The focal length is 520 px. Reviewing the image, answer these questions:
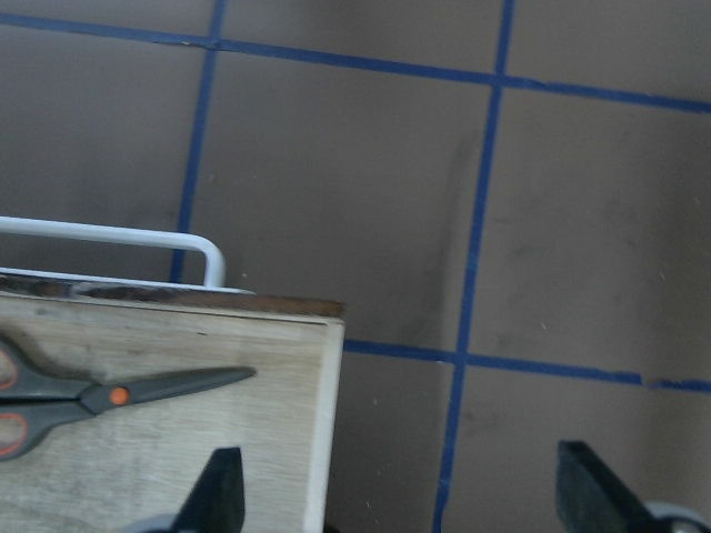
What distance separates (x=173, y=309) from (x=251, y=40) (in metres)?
0.265

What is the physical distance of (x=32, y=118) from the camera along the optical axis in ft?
1.411

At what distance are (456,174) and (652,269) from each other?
184mm

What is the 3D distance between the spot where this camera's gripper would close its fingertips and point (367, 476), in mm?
292

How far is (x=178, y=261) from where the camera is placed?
0.430 meters

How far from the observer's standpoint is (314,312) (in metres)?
0.265

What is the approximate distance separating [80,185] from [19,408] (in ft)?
0.651

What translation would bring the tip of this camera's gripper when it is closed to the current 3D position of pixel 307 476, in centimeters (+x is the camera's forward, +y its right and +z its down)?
(15.4, -4.2, 6.9)

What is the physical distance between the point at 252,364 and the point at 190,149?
0.206m

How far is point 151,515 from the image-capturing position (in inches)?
12.14

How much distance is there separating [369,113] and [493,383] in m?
0.249

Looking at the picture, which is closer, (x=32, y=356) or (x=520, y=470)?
(x=32, y=356)

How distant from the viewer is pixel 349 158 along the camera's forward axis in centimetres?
43.2

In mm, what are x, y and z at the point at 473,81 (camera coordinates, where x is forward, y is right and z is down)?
(434, 98, -157)

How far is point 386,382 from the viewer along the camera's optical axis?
430 mm

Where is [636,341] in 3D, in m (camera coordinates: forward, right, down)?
(0.432, 0.234, 0.061)

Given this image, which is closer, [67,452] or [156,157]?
[67,452]

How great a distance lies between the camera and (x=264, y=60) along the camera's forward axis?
432mm

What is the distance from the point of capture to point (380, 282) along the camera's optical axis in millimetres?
431

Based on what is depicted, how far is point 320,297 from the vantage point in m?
0.430

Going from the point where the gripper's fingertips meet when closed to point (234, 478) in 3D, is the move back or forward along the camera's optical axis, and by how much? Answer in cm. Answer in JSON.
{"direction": "back", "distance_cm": 2.4}

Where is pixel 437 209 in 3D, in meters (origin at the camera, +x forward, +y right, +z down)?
(0.432, 0.067, -0.050)

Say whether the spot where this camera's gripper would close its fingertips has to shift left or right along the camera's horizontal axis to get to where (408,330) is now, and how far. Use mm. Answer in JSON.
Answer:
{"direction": "right", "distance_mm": 31}

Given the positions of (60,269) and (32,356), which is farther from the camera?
(60,269)

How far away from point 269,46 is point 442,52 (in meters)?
0.146
